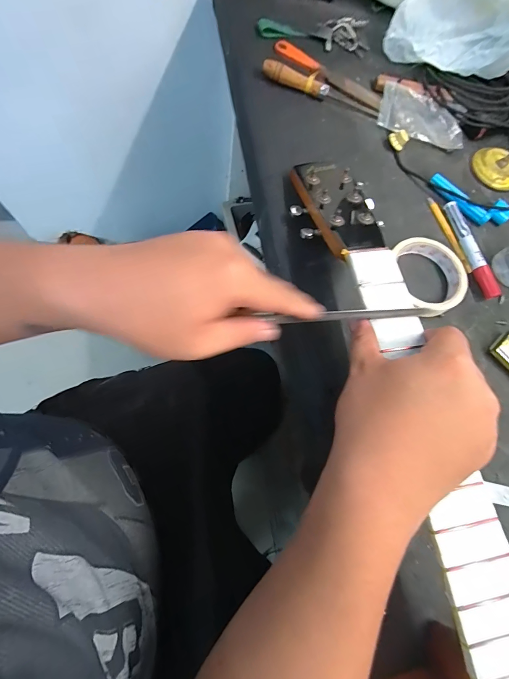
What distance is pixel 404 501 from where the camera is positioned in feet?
0.64

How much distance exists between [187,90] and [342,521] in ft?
2.75

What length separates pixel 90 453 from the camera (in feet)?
1.12

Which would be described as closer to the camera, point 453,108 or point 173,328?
point 173,328

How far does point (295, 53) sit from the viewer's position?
47.1cm

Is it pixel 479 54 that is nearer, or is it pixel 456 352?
pixel 456 352

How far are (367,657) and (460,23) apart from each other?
28.84 inches

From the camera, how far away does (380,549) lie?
19.4cm

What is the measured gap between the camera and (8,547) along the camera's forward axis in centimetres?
20.7

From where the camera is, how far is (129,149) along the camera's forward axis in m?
0.84

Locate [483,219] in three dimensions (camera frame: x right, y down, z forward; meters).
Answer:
(0.292, -0.154, 0.412)

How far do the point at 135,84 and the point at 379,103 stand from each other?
51.2 centimetres

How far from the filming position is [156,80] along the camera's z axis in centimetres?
67.0

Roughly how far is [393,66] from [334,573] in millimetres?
660

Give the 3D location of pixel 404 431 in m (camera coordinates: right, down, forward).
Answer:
(0.091, 0.056, 0.195)

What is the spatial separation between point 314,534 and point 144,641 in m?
0.23

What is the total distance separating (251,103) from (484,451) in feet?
1.64

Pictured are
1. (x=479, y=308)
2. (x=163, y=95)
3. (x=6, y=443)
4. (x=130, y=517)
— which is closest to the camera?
(x=6, y=443)

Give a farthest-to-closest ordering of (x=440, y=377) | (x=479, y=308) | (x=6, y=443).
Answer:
(x=479, y=308)
(x=6, y=443)
(x=440, y=377)

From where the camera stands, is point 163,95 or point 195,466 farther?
point 163,95

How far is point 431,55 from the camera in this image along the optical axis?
47.0cm

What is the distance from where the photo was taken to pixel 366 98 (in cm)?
46.0

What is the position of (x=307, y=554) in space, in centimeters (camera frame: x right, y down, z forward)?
(3.4, 13.6, 20.4)
